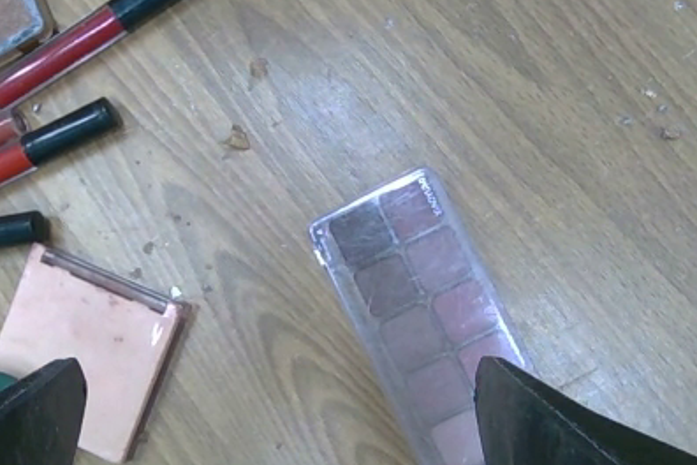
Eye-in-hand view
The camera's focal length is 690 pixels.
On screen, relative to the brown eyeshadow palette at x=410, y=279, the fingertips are lower.
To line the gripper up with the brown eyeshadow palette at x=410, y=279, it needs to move 46 millimetres to the right.
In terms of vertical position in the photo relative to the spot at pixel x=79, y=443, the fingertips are further up.
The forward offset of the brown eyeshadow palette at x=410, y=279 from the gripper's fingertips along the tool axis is 83 millimetres.
